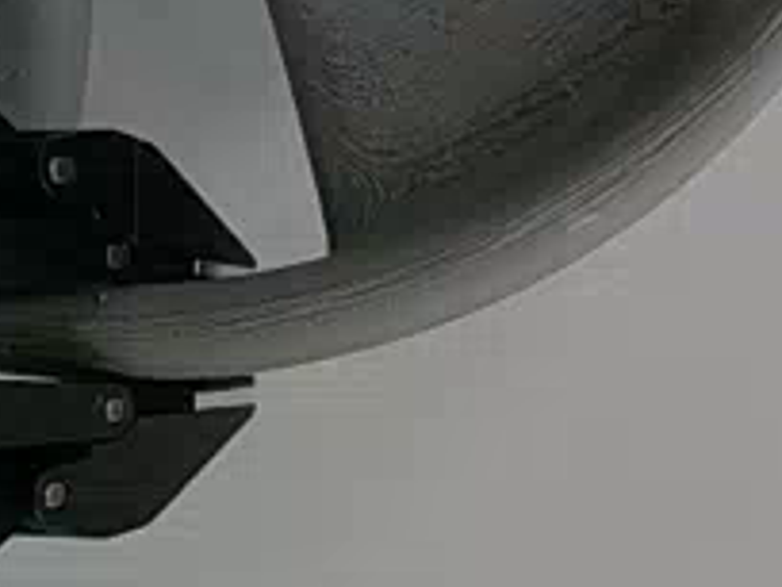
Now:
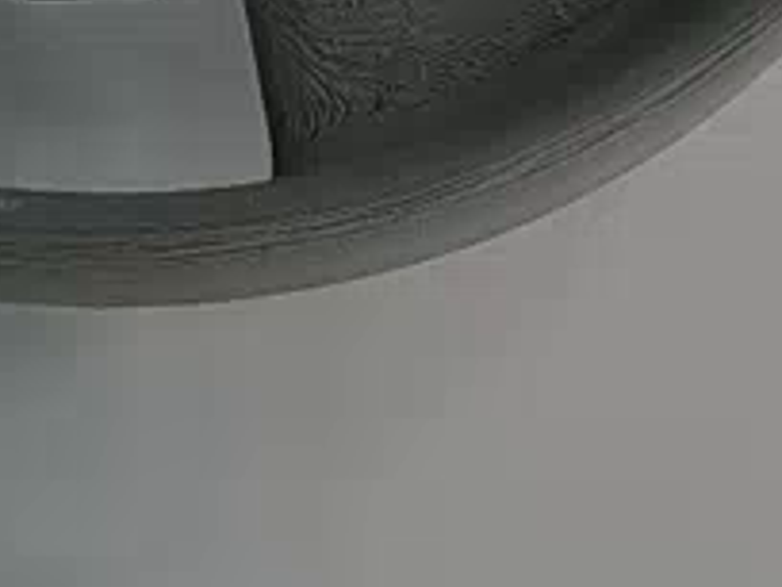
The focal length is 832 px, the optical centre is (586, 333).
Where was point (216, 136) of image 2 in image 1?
[287, 193]
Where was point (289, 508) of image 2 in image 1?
[320, 481]
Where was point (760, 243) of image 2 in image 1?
[707, 304]
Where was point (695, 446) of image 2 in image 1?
[642, 463]
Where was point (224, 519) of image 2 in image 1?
[271, 485]
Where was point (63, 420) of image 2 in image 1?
hidden
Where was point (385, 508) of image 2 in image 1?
[393, 488]
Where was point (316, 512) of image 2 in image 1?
[340, 486]
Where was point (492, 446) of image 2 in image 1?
[479, 448]
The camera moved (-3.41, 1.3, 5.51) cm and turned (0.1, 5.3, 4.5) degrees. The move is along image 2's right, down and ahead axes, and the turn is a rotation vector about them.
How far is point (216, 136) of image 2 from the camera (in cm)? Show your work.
Match in image 1: (287, 193)
Lens distortion: small
Corrected for the turn = (287, 193) rotated by (-0.1, -5.3, -4.5) degrees = (186, 217)
Parallax in y = 217 − 136 = 81 px
Pixels from centre = 217 − 333 = -116 px
Depth = (focal length × move down − pixels from centre × move ahead) ÷ parallax = (832 × 1.3 − (-116) × 5.51) ÷ 81 = (1081.6 − (-639.16)) ÷ 81 = 1720.76 ÷ 81 = 21.2 cm
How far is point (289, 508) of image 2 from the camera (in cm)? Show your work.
Match in image 1: (320, 481)
Lens distortion: small
Corrected for the turn = (320, 481) rotated by (-0.1, -5.3, -4.5) degrees = (245, 512)
Parallax in x = 245 − 289 = -44 px
Pixels from centre = 245 − 586 = -341 px
Depth = (focal length × move right − pixels from centre × move ahead) ÷ parallax = (832 × (-3.41) − (-341) × 5.51) ÷ (-44) = (-2837.12 − (-1878.91)) ÷ (-44) = -958.21 ÷ (-44) = 21.8 cm
